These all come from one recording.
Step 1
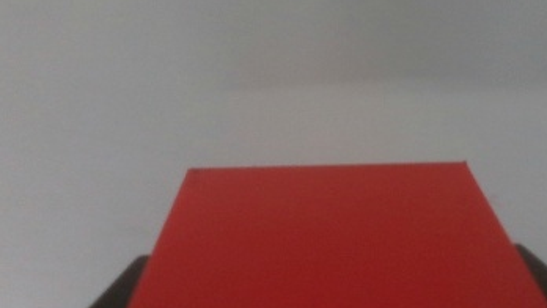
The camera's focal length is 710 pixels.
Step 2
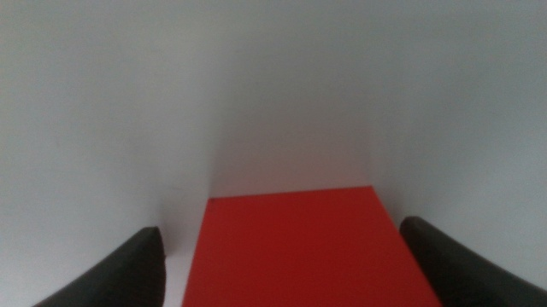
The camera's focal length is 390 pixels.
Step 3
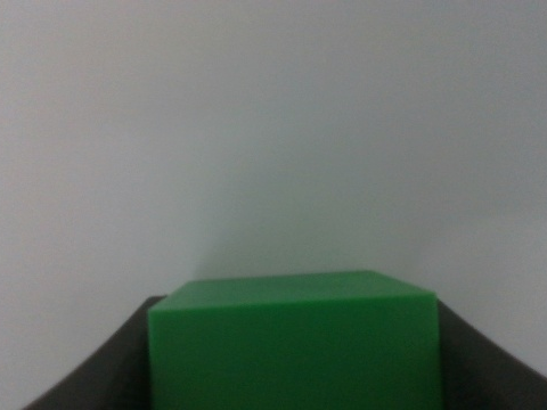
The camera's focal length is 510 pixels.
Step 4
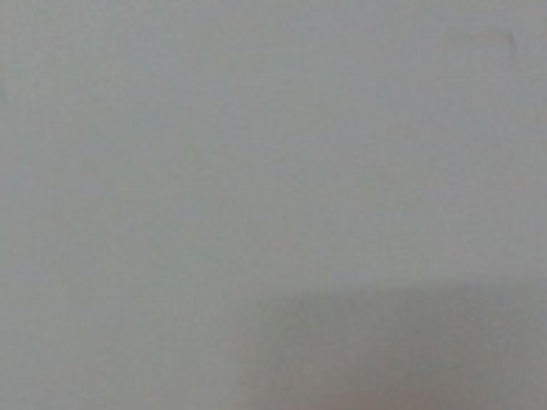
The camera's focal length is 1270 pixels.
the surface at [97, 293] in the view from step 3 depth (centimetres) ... 15.0
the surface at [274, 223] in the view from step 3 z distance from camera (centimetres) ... 15.3
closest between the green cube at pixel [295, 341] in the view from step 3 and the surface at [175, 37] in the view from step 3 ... green cube at pixel [295, 341] in the view from step 3
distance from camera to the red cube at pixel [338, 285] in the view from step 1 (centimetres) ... 10.0
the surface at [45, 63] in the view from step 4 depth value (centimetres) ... 28.9
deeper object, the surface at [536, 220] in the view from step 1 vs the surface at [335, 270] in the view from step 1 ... surface at [536, 220] in the view from step 1
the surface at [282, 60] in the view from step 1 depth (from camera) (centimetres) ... 17.0
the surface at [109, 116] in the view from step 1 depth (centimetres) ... 17.6
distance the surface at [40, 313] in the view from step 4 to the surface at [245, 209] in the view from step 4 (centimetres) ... 5.2
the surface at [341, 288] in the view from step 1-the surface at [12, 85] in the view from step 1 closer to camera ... surface at [341, 288] in the view from step 1
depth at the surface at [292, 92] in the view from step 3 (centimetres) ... 15.6
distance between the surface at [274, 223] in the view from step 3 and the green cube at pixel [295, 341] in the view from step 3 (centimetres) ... 6.0
